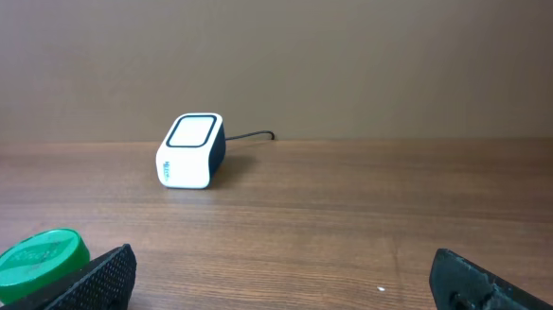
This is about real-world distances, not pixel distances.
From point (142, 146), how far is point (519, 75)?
29.26 inches

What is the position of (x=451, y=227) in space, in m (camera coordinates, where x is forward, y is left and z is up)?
(0.367, -0.212, -0.088)

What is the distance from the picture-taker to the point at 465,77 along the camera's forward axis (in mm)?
535

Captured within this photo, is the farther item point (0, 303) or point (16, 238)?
point (16, 238)

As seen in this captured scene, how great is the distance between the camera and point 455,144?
56.5 cm

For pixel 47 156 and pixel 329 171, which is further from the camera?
pixel 47 156

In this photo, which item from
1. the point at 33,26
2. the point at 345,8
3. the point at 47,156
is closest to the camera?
the point at 345,8

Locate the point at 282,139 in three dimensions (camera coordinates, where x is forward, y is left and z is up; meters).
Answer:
(0.648, -0.014, 0.033)

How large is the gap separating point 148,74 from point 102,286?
618 millimetres

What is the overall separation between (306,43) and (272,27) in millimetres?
67

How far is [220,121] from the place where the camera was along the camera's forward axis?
0.526 metres

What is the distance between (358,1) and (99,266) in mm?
545

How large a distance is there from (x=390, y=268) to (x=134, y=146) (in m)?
0.577

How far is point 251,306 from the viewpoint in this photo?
292 millimetres

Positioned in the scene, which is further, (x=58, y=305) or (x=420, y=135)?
(x=420, y=135)

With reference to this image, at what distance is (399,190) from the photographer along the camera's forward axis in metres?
0.446

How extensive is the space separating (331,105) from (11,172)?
2.106 feet

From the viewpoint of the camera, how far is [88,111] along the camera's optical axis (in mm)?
687

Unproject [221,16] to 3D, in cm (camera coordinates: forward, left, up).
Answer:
(55.1, 9.9, 25.0)

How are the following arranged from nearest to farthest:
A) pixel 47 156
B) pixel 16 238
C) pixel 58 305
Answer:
1. pixel 58 305
2. pixel 16 238
3. pixel 47 156

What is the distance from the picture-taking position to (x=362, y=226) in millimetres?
382

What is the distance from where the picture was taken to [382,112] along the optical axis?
588mm

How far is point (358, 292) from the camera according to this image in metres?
0.296
